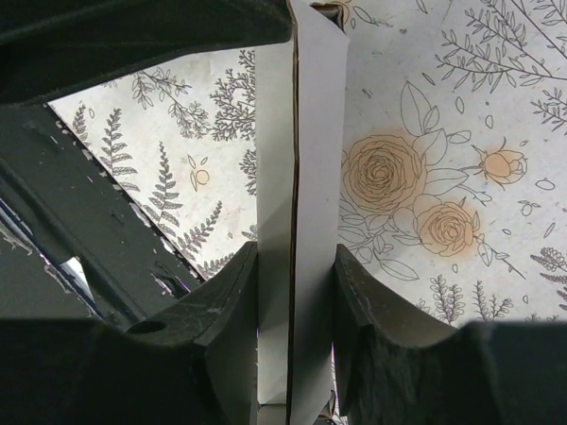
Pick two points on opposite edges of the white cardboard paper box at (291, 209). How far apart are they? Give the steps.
Actual size ≈ 2.5 cm
Endpoints: (257, 208), (337, 212)
Size in the image = √((337 − 257)² + (212 − 208)²) = 80 px
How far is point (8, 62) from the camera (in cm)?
10.1
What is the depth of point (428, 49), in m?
0.19
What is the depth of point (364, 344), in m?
0.06
